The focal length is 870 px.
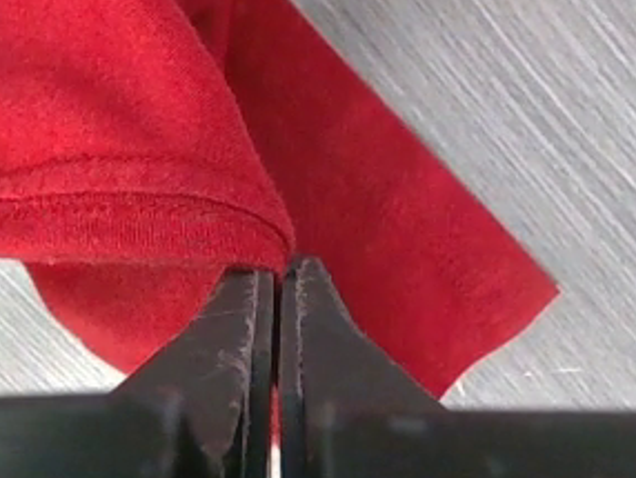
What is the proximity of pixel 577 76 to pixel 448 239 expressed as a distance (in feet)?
0.220

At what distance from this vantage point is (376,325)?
28.6 centimetres

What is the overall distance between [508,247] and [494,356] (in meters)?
0.040

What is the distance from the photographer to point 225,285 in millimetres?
125

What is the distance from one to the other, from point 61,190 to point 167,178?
23 mm

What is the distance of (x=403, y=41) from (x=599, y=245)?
0.317 ft

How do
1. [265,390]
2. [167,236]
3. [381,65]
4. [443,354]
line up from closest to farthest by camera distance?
[265,390] < [167,236] < [381,65] < [443,354]

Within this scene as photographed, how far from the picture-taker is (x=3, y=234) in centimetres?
17.4

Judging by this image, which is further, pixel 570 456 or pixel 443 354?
pixel 443 354

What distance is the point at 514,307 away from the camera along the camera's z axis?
29.6 centimetres

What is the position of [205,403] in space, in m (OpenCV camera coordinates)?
(-0.011, 0.015, 0.084)

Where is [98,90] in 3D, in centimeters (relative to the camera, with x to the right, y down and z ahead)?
(-4.4, -3.0, 17.3)

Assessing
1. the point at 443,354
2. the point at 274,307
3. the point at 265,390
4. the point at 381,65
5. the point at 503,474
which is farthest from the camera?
the point at 443,354

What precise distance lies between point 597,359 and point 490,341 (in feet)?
0.134

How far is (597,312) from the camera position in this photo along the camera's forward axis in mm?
303

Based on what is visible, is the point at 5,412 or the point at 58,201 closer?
the point at 5,412

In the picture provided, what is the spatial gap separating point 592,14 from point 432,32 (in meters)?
0.052

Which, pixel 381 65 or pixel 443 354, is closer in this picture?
pixel 381 65

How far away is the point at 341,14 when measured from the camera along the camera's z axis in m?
0.269

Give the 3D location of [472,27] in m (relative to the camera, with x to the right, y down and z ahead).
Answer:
(0.049, -0.067, 0.273)

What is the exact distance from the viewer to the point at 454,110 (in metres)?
0.280

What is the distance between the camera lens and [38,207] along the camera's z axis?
17.0 cm

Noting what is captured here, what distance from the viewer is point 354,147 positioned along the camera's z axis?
27.6 cm
